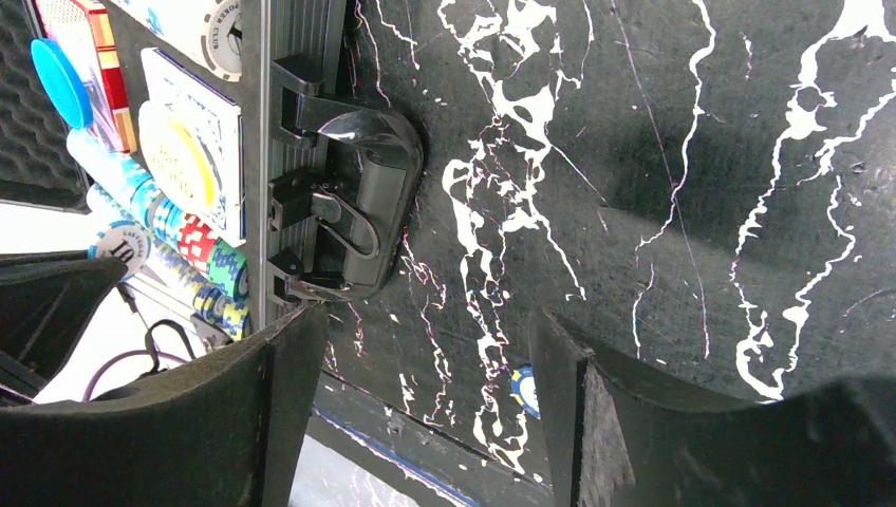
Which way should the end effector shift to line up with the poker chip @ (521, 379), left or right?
right
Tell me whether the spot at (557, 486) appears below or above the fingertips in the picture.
below
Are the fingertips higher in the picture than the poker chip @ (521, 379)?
yes
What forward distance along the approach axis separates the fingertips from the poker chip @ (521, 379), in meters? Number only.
0.032
